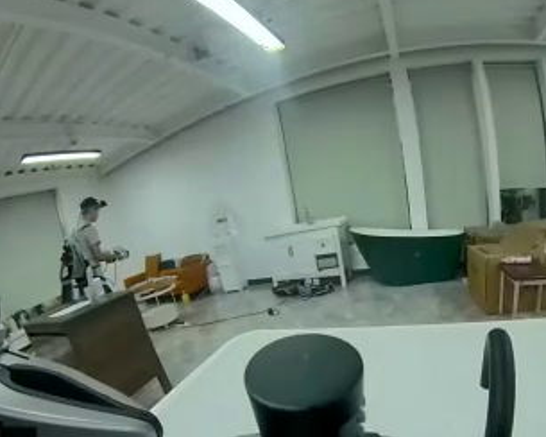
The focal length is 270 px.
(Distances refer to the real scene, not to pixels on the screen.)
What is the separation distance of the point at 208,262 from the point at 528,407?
4.604 meters

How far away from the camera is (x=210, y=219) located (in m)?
4.649

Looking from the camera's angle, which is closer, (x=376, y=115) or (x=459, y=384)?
(x=459, y=384)

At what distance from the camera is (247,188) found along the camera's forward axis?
169.06 inches

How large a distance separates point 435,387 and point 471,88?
3.832m

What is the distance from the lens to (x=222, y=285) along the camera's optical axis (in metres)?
4.315

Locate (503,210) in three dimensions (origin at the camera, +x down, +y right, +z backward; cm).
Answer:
(-29.7, 291.1, -279.0)

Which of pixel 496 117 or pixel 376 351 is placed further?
pixel 496 117

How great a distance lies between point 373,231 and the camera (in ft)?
10.249

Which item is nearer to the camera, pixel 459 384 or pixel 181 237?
pixel 459 384

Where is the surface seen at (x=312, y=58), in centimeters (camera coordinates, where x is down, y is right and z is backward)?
(-212.4, 43.3, -351.5)

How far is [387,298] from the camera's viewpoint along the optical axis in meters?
2.509

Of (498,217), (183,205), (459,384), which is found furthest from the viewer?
(183,205)

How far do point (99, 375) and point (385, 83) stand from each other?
13.608ft

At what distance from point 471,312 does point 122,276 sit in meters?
6.562

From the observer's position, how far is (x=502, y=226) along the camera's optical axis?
2.271 meters

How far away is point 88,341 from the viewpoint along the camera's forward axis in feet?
4.019

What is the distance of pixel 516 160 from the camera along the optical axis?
2.694m

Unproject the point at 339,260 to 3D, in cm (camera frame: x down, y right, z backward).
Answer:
(49.4, 80.1, -321.8)

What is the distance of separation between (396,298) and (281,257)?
1.596 meters

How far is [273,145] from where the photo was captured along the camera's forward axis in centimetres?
406.8

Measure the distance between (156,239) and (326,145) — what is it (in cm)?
357.2

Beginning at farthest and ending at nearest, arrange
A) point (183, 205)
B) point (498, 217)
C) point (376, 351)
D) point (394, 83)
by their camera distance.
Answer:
point (183, 205) → point (394, 83) → point (498, 217) → point (376, 351)
